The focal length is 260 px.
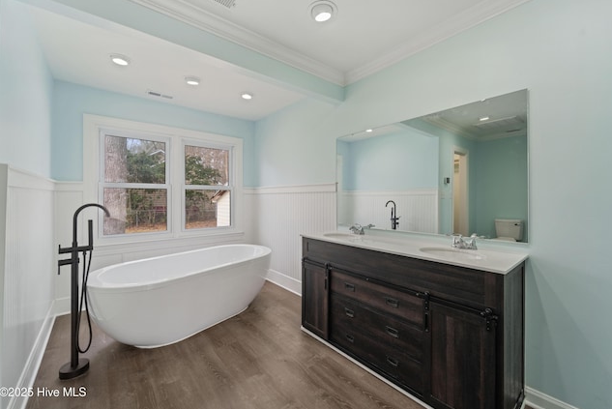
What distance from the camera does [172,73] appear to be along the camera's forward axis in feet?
8.91

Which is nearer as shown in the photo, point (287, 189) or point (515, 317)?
point (515, 317)

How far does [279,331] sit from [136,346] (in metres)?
1.24

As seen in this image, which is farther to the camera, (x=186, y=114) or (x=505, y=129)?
(x=186, y=114)

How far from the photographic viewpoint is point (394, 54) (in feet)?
7.61

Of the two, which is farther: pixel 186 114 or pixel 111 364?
pixel 186 114

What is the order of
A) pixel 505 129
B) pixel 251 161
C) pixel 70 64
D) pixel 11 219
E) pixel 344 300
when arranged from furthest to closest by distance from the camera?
pixel 251 161, pixel 70 64, pixel 344 300, pixel 505 129, pixel 11 219

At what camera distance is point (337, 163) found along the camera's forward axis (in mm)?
2967

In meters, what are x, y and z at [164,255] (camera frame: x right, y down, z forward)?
(-1.76, 0.64, 3.26)

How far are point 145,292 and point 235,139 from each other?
278 centimetres

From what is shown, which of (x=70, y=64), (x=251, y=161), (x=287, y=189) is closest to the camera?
(x=70, y=64)

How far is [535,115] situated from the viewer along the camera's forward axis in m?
1.63

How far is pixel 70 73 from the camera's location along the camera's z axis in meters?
2.73

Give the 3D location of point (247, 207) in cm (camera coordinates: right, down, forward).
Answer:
(-97, 5, 439)

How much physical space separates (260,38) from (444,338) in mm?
2536

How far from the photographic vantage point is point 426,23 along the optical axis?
1.98 metres

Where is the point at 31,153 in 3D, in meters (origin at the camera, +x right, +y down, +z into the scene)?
(-2.05, -0.38, 1.96)

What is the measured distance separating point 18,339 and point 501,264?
9.40 ft

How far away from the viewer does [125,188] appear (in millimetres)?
3369

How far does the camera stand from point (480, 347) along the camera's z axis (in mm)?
1382

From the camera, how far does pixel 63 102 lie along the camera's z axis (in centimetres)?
290

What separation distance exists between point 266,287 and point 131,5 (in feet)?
10.8

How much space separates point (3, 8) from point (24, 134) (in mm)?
750
